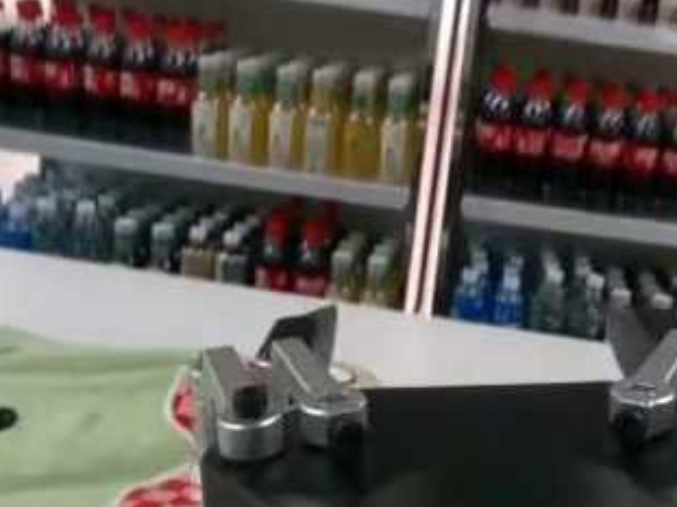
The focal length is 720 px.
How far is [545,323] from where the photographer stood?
1.376 m

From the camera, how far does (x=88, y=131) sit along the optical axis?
1.502 m

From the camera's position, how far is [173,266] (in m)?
1.531

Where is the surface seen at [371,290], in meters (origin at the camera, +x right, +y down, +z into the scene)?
(0.068, 0.072, 1.439)

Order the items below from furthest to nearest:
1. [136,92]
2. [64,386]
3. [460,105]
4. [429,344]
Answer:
1. [136,92]
2. [460,105]
3. [429,344]
4. [64,386]

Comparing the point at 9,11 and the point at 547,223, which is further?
the point at 9,11

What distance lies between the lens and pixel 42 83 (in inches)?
59.14

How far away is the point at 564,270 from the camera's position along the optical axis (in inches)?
57.75

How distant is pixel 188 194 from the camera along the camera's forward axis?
1738 millimetres

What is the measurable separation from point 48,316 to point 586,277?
1.085 metres

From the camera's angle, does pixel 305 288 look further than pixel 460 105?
Yes

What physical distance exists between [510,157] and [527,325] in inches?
13.11

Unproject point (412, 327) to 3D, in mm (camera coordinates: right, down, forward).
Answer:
(57, 56, 549)

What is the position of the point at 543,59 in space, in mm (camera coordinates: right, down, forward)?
(456, -434, 1549)

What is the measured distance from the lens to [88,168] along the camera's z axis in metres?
1.771

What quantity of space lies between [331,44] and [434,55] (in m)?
0.504

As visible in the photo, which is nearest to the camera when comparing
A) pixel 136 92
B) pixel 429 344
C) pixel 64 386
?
pixel 64 386

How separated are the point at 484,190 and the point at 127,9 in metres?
0.955

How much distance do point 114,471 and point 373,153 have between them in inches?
42.92

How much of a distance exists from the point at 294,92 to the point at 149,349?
100.3 cm

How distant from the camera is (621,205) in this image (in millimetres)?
1316

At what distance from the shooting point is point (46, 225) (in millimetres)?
1542

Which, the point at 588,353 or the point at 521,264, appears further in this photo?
the point at 521,264
